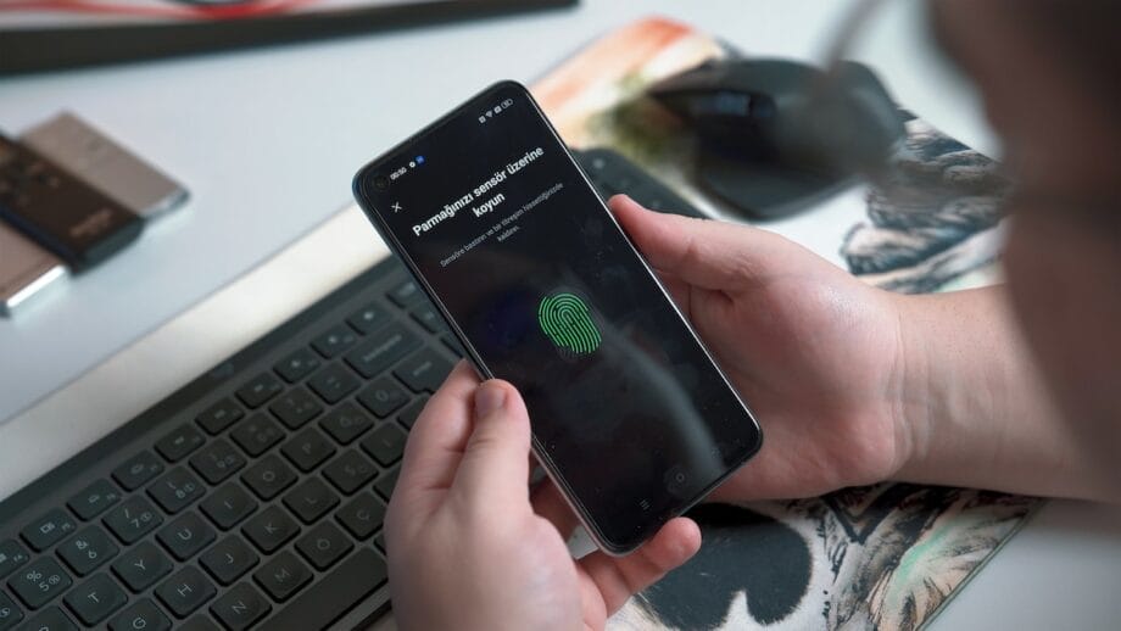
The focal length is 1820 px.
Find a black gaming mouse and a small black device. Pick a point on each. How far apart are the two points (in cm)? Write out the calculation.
Black gaming mouse: pixel (782, 129), depth ≈ 76.5 cm
Small black device: pixel (559, 312), depth ≈ 64.9 cm
Difference in the image plane ≈ 12.1 cm
Depth difference = 76.5 - 64.9 = 11.6 cm
Total distance = √(difference in the image plane² + depth difference²) = √(12.1² + 11.6²) = 16.8 cm
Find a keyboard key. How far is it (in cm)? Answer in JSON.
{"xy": [381, 350], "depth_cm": 70.1}
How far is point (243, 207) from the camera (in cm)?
78.5
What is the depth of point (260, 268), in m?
0.75
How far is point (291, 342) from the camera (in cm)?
70.6
